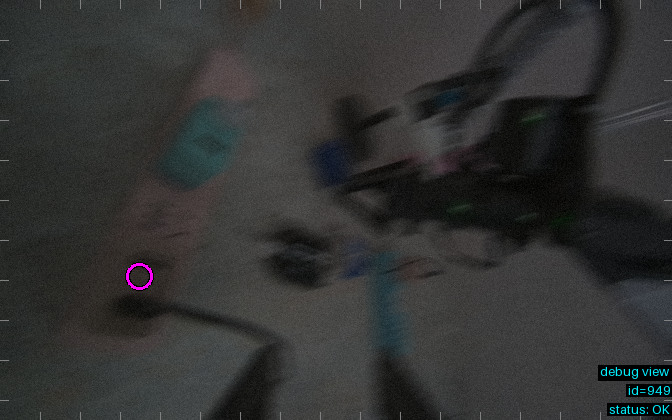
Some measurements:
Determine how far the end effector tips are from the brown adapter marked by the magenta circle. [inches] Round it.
roughly 4 inches
